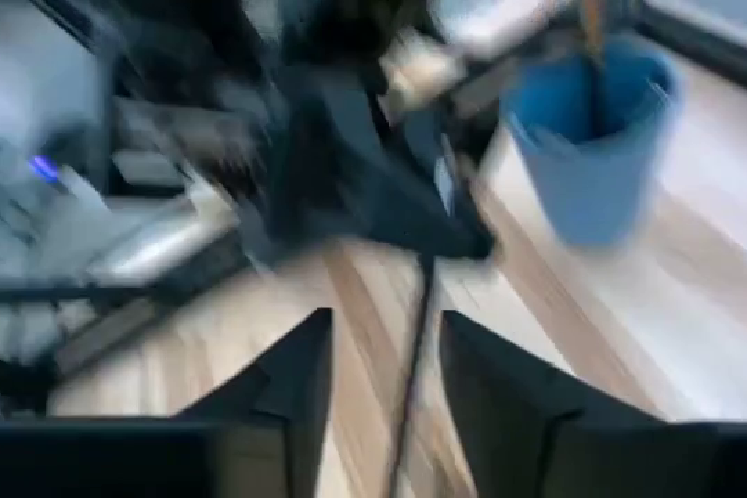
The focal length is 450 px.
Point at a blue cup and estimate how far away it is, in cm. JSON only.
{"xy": [588, 165], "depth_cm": 23.8}
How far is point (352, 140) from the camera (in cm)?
15.2
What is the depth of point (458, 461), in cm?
29.8
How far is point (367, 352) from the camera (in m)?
0.370
